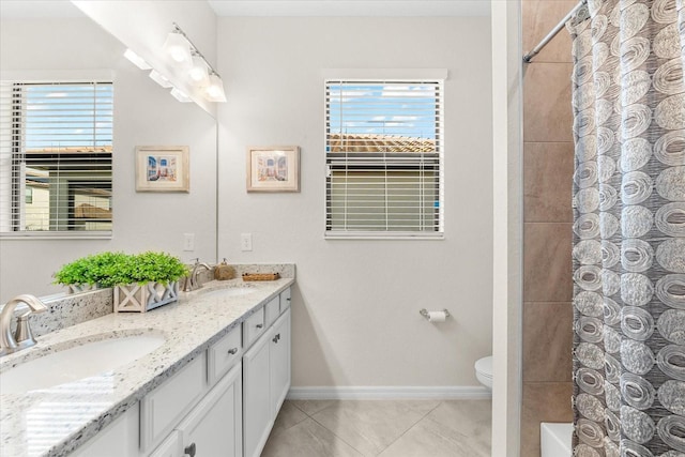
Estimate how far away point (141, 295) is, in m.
1.380
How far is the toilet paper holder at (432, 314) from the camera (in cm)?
238.2
